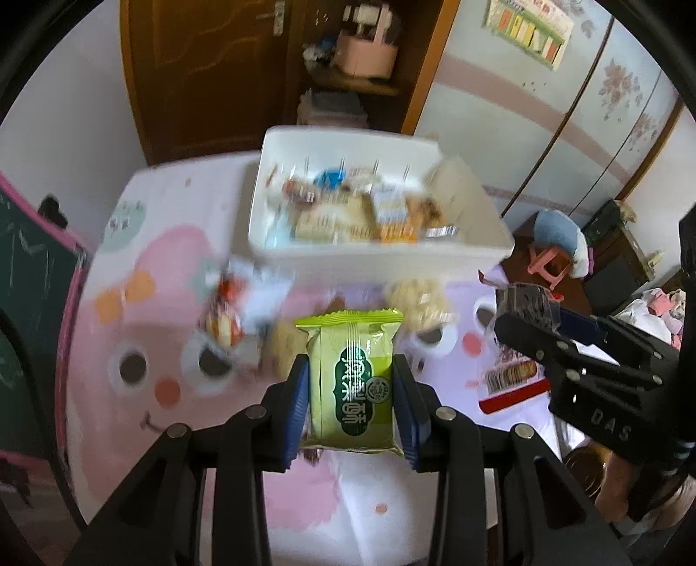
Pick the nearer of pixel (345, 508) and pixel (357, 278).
Pixel (345, 508)
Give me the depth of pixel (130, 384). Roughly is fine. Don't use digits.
Two hundred eighteen millimetres
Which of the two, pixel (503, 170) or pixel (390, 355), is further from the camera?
Pixel (503, 170)
